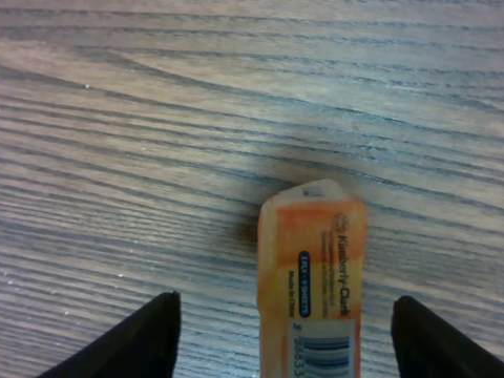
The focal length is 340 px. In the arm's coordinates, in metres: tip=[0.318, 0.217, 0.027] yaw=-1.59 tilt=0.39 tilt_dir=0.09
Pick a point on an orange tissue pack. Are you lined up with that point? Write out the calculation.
Orange tissue pack: pixel (311, 284)
Where the gripper would land: (288, 312)
Gap right in the picture ≈ 0.006 m
Gap up in the picture ≈ 0.014 m
Picture right, in the arm's axes = (cos(yaw), sin(yaw)) = (cos(-1.59), sin(-1.59)) = (-0.019, -1.000)
Picture up, in the arm's axes = (-sin(yaw), cos(yaw)) = (1.000, -0.019)
Move = gap right * picture right + gap up * picture up = 0.006 * (-0.019, -1.000) + 0.014 * (1.000, -0.019) = (0.014, -0.006) m
Goal = tip + move = (0.318, 0.217) + (0.014, -0.006) = (0.332, 0.211) m
Distance to move = sqrt(0.014^2 + (-0.006)^2) = 0.015 m
Lined up (within 0.02 m)? 0.015 < 0.02, so yes
